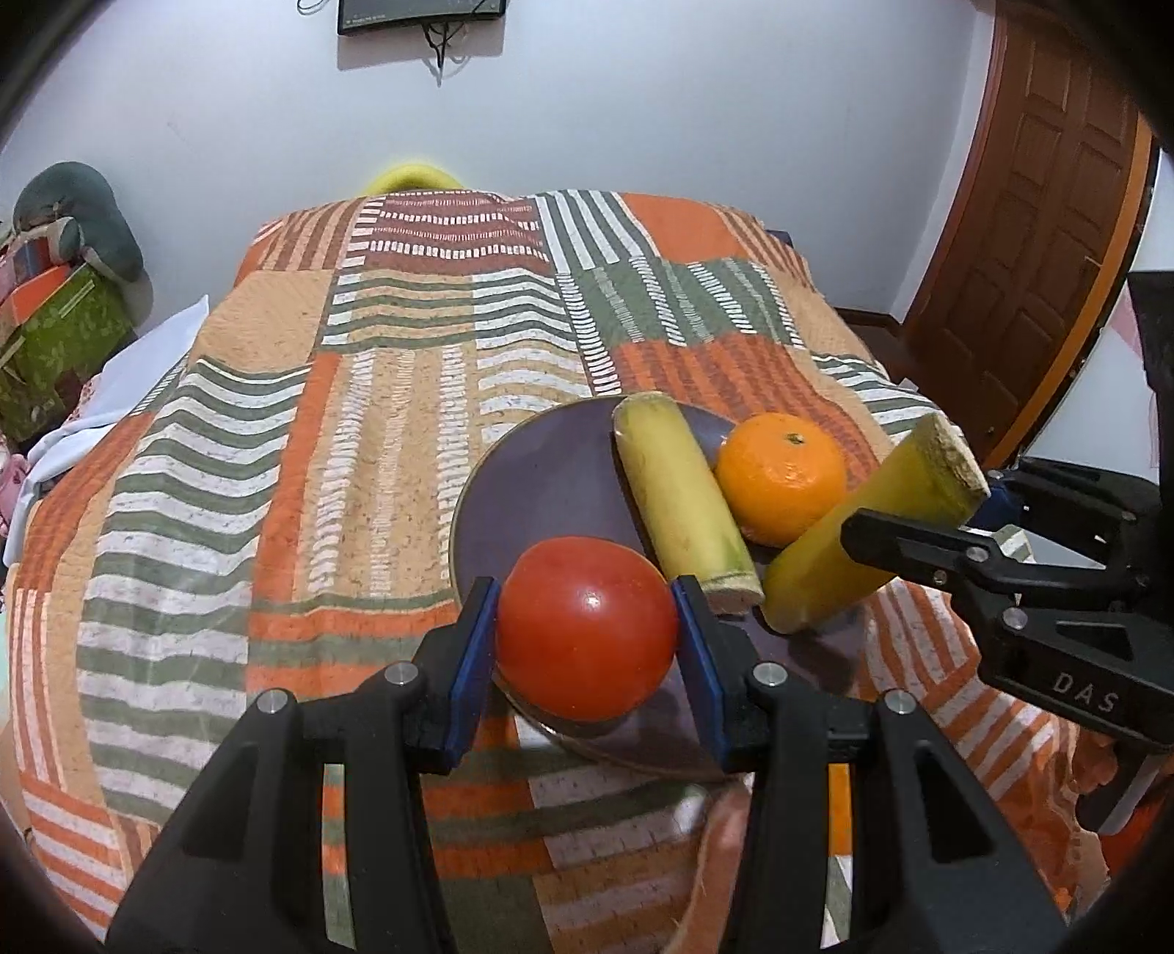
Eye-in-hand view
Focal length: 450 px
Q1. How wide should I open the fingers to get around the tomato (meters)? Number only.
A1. 0.042

